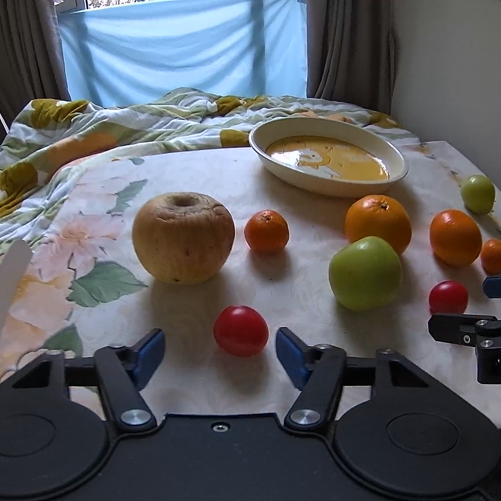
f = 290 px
Operator: If the photo were cut vertically halfway between the red tomato at (240, 331) and the green apple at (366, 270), would the red tomato at (240, 331) be on the right or left piece?
Robot: left
Operator: Is the green apple closer to the right or left edge of the photo?
Robot: right
Operator: On the horizontal interval spanning the centers of the orange fruit at (381, 216) and the red tomato at (240, 331), which end, right or left, is the red tomato at (240, 331) at?
Robot: left
